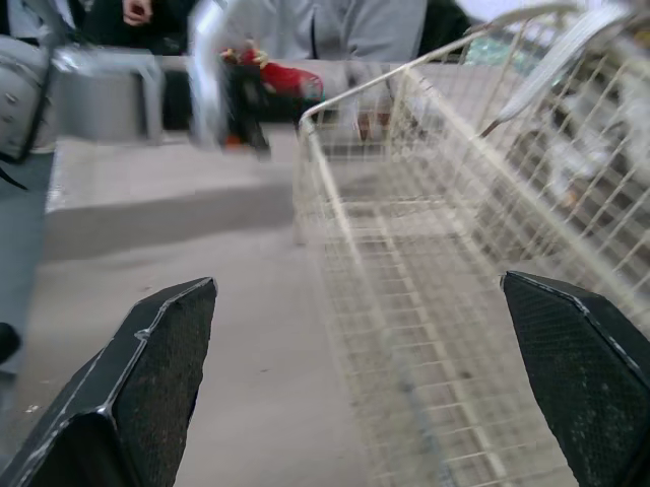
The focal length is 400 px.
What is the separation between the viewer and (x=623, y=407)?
2.40 inches

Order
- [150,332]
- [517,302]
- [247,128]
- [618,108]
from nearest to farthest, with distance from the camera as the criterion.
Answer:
[150,332] → [517,302] → [618,108] → [247,128]

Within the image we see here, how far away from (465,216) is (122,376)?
348 mm

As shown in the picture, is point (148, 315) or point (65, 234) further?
point (65, 234)

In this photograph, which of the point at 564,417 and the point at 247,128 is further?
the point at 247,128

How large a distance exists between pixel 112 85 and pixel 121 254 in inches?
4.47

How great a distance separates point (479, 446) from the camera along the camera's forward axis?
0.700 feet

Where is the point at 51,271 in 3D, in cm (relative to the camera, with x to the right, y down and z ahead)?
(-18.4, 1.6, 26.8)

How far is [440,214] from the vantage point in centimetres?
36.3

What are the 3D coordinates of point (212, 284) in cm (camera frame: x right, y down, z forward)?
(-2.7, 0.9, 9.7)

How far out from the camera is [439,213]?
0.365m

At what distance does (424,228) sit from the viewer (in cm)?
34.6

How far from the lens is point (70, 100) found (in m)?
0.250

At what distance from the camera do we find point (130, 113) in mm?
261

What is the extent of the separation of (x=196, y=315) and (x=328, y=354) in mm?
168

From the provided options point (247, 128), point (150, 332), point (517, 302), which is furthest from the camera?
point (247, 128)

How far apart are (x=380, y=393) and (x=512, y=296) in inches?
6.06

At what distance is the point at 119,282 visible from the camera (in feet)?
0.875

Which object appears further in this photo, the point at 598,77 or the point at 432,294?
the point at 432,294

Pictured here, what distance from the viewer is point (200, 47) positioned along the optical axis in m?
0.258

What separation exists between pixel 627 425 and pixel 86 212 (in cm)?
35.1

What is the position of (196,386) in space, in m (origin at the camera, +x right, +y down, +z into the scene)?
(-0.027, 0.030, 0.086)

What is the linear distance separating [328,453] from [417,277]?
0.481ft
